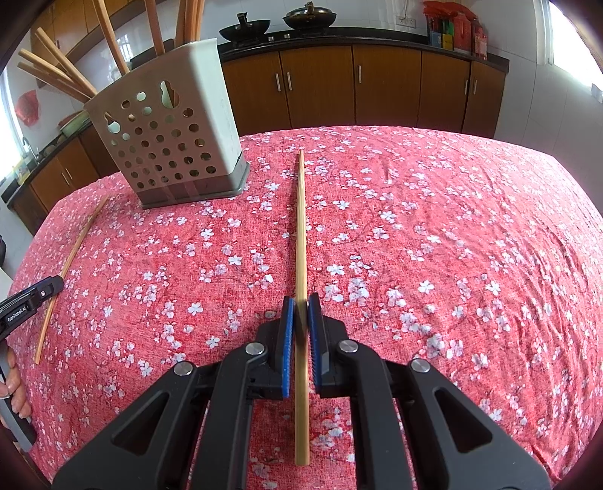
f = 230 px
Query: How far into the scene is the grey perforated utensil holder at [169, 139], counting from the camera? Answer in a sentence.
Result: The grey perforated utensil holder at [169, 139] sits 16 cm from the camera.
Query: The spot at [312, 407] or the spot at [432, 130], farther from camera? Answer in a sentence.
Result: In this photo, of the spot at [312, 407] and the spot at [432, 130], the more distant one is the spot at [432, 130].
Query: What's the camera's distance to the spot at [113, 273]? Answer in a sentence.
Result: In this image, the depth of the spot at [113, 273] is roughly 16 cm.
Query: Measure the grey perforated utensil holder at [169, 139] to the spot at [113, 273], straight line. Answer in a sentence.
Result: Taking depth into account, the grey perforated utensil holder at [169, 139] and the spot at [113, 273] are 13 cm apart.
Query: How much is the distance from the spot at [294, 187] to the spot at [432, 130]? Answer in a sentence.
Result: The direct distance between the spot at [294, 187] and the spot at [432, 130] works out to 24 cm.
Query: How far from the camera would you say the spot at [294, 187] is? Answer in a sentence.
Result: The z-distance from the camera to the spot at [294, 187] is 20 cm.
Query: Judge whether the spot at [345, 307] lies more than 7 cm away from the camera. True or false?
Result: true
